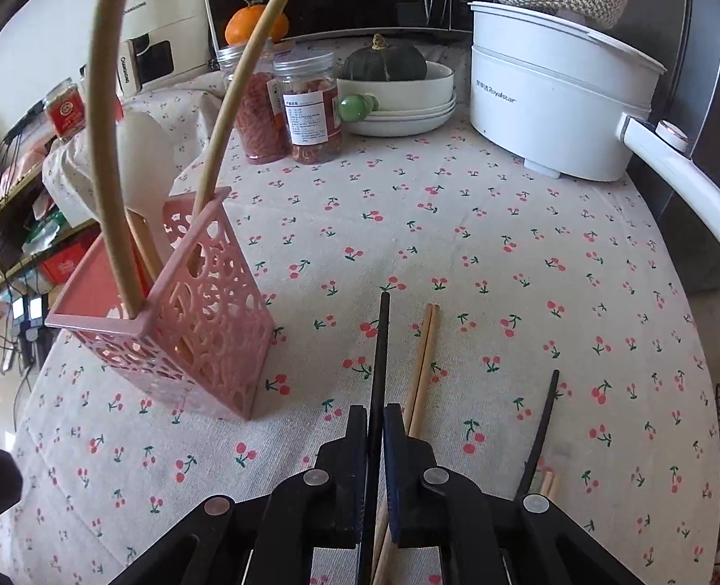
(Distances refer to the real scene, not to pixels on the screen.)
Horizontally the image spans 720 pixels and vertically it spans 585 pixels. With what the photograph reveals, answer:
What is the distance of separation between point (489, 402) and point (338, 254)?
14.6 cm

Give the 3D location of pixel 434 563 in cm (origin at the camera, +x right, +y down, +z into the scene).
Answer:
(3.3, 12.4, 10.6)

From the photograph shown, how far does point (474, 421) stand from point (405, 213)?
6.79 inches

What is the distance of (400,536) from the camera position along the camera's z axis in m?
0.059

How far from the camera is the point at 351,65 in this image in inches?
12.15

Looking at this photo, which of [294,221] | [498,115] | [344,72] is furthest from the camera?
[344,72]

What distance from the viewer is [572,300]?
0.195 metres

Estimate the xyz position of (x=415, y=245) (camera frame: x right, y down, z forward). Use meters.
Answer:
(0.041, -0.035, 0.236)

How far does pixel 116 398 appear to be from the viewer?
17.3cm

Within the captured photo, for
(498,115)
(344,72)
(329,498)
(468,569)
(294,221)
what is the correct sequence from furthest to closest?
(344,72) > (498,115) > (294,221) > (329,498) > (468,569)

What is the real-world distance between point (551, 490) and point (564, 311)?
122 millimetres

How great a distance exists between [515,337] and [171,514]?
0.232 meters

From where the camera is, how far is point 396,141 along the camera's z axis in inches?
13.54

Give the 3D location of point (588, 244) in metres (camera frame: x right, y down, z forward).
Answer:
(0.198, -0.049, 0.229)

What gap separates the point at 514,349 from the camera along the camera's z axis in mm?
176

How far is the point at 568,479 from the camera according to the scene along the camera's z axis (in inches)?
4.80

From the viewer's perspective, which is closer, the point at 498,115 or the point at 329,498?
the point at 329,498

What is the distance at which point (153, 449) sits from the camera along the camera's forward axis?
0.150m

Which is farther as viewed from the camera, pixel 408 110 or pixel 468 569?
pixel 408 110

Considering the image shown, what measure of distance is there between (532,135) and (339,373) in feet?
0.970

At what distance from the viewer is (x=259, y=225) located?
266mm

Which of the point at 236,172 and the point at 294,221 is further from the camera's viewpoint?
the point at 236,172

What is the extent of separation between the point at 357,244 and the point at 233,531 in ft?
0.680
